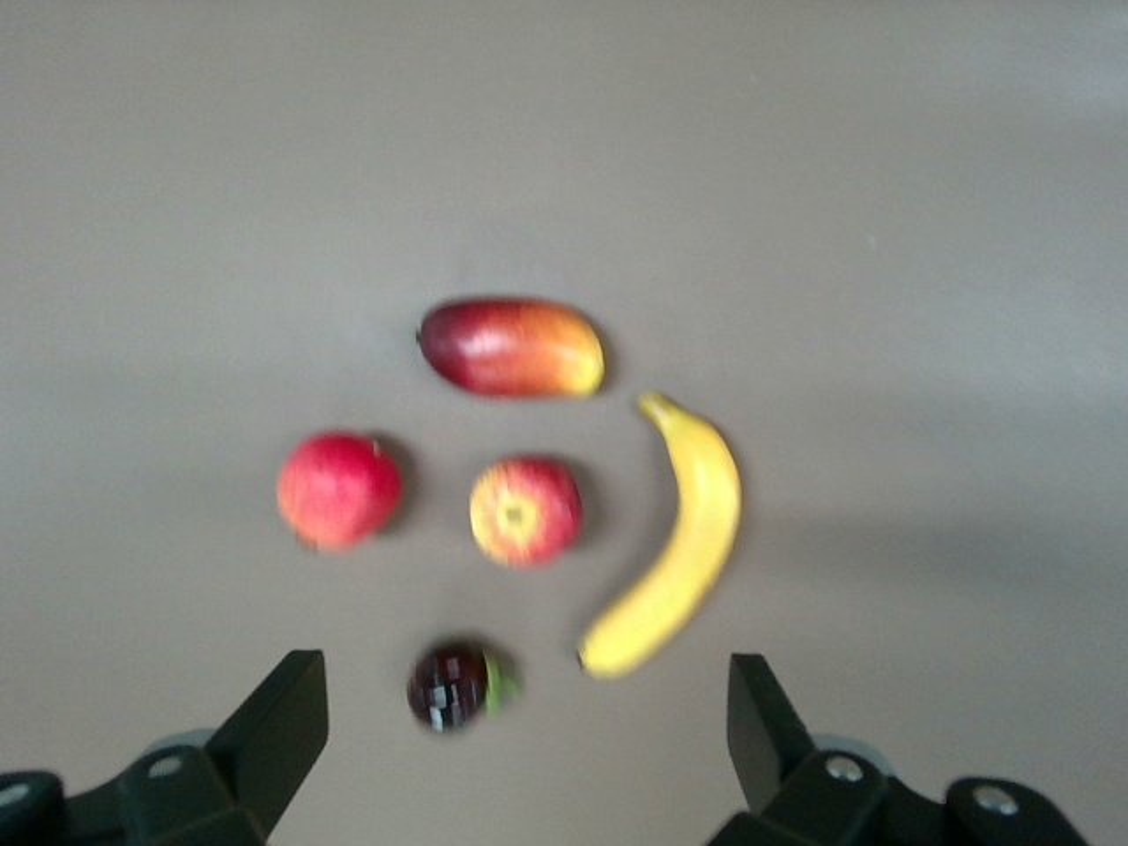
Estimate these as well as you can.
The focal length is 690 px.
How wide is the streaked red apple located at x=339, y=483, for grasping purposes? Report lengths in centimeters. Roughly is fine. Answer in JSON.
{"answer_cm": 8}
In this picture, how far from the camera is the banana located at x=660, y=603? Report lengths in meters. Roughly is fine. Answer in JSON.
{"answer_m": 0.44}
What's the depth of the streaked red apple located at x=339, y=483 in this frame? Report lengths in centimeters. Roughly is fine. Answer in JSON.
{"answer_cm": 44}
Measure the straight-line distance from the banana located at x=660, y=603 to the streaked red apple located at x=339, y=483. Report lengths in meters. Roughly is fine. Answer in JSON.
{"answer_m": 0.22}
